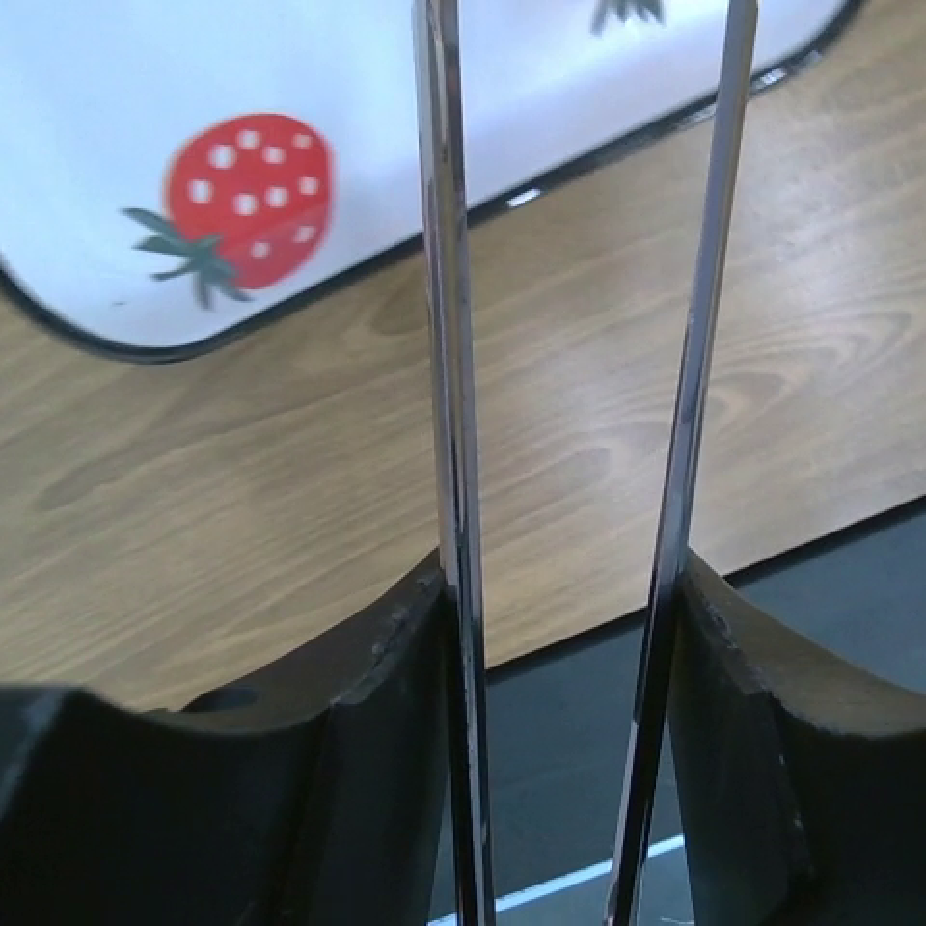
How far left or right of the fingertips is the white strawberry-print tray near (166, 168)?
left: 11.2 cm

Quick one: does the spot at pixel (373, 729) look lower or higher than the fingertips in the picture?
lower

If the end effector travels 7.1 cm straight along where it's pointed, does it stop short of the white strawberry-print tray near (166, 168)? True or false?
true

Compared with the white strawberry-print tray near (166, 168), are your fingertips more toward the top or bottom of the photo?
bottom

